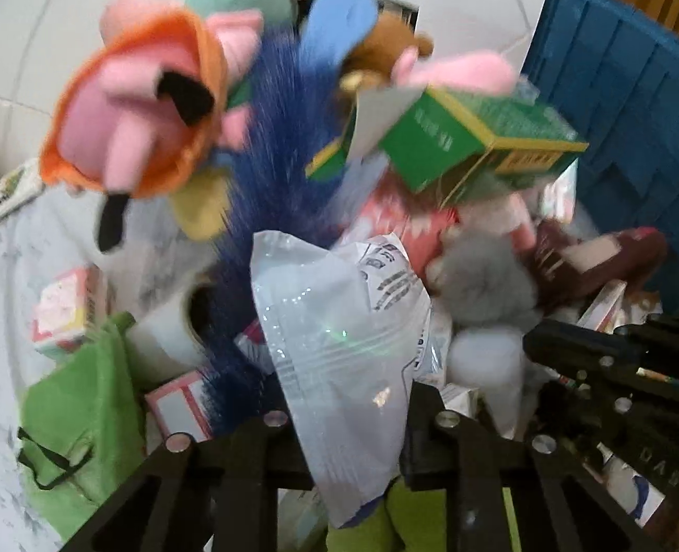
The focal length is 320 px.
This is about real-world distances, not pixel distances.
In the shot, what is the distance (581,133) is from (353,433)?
443mm

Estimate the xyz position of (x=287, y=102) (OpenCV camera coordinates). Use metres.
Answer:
(-0.031, -0.098, 0.162)

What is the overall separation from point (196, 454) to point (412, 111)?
17.0cm

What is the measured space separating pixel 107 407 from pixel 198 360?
0.182 feet

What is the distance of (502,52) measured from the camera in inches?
22.77

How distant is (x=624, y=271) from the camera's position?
0.173 metres

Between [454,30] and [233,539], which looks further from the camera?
[454,30]

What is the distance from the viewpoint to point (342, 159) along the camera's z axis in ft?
0.462

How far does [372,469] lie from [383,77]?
257mm

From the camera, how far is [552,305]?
18.0 cm

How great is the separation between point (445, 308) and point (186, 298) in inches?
5.71

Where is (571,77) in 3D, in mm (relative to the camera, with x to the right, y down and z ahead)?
(301, -264, 278)

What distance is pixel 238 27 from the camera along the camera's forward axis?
0.647ft

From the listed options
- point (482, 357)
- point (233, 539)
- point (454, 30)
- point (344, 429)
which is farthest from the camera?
point (454, 30)

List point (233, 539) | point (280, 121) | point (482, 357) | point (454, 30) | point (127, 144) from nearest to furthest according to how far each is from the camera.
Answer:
1. point (233, 539)
2. point (127, 144)
3. point (280, 121)
4. point (482, 357)
5. point (454, 30)

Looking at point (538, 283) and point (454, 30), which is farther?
point (454, 30)

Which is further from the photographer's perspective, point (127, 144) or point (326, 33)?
point (326, 33)

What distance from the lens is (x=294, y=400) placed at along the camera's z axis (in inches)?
2.89

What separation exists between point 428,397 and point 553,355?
8.8cm

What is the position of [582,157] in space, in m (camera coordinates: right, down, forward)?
(0.317, -0.158, 0.311)

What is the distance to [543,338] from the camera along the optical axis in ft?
0.455

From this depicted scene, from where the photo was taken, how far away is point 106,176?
11.3 centimetres

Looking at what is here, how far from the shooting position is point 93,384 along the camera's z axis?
0.380ft
